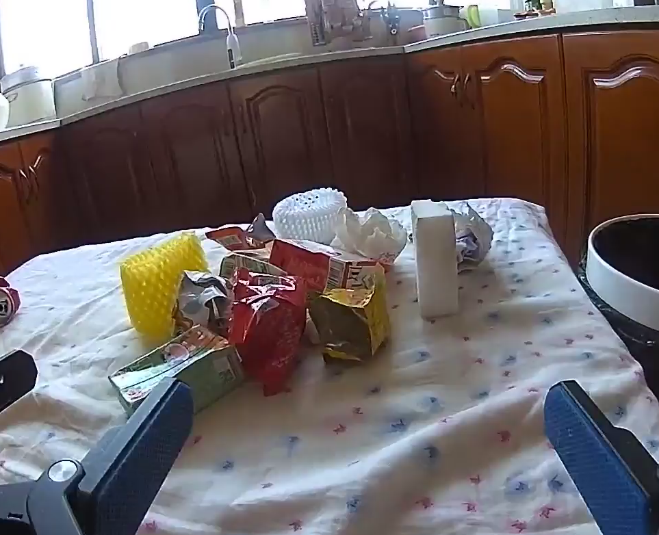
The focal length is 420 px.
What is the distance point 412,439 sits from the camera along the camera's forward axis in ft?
0.65

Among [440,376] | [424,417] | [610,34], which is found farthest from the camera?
[610,34]

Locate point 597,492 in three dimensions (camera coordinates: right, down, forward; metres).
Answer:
(0.057, 0.050, 0.068)

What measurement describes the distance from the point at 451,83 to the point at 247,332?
125.0 cm

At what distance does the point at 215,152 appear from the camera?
1515 millimetres

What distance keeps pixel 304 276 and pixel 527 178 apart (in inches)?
34.37

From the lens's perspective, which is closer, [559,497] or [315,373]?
[559,497]

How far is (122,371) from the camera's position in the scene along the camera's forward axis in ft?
0.86

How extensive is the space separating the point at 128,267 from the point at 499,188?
3.545 ft

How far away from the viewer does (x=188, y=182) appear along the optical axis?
153.1cm

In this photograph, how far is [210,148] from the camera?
1.51 metres

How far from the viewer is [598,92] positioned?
2.191ft

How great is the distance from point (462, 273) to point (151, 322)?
281 millimetres

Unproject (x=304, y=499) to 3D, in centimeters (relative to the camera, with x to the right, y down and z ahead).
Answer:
(-1.4, 10.8, 17.6)

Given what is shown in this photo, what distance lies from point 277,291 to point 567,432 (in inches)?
8.59

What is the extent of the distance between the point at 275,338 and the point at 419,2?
2.38m

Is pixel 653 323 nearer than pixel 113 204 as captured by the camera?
Yes

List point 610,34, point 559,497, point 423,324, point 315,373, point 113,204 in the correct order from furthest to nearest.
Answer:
point 113,204 > point 610,34 > point 423,324 > point 315,373 > point 559,497

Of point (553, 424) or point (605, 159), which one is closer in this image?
point (553, 424)

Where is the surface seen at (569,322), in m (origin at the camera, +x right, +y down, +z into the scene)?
(0.172, 0.041, 0.269)

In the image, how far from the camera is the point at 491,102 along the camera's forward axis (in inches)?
41.60

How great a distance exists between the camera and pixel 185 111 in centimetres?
143.5

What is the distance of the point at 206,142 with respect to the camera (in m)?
1.50
